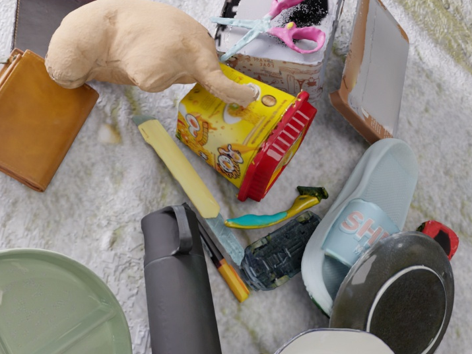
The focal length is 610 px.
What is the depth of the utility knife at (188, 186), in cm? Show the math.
Edge pixels: (141, 115), (243, 258)
True size across the line of sight ≈ 19.0 cm
Size in the image = √((243 - 141)² + (258 - 115)²) = 176 px
Depth = focal length × true size / size in the image = 610 × 19.0 / 176 = 65.9 cm
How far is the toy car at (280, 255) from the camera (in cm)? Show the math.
Edge pixels: (239, 270), (320, 220)
True size across the line of sight ≈ 10.4 cm
Size in the image = √((320 - 239)² + (270 - 220)²) = 95 px
Depth = focal length × true size / size in the image = 610 × 10.4 / 95 = 66.8 cm
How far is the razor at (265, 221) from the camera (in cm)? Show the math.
Edge pixels: (236, 228), (323, 187)
True size across the line of sight ≈ 10.6 cm
Size in the image = √((323 - 236)² + (228 - 187)²) = 96 px
Depth = focal length × true size / size in the image = 610 × 10.6 / 96 = 67.4 cm
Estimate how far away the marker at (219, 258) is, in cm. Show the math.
Edge pixels: (197, 224), (248, 297)
True size across the line of sight ≈ 9.6 cm
Size in the image = √((248 - 197)² + (297 - 224)²) = 89 px
Depth = focal length × true size / size in the image = 610 × 9.6 / 89 = 65.8 cm
